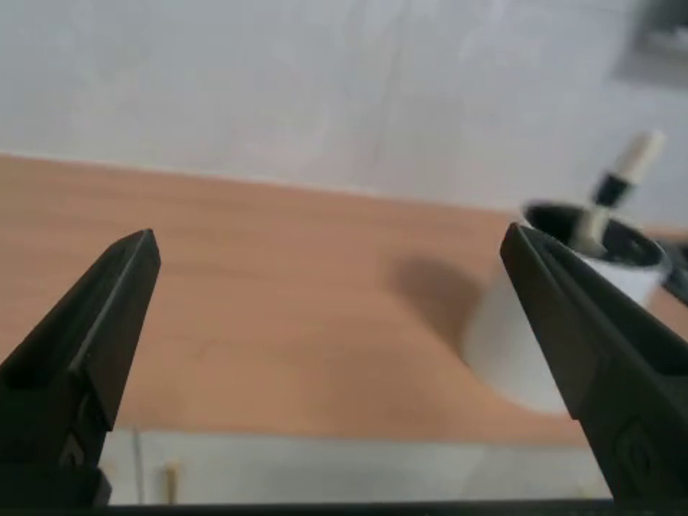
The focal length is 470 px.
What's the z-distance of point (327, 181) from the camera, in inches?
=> Approximately 38.2 in
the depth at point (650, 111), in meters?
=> Approximately 0.987 m
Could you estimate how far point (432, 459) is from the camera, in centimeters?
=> Approximately 51.8 cm
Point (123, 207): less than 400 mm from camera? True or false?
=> False
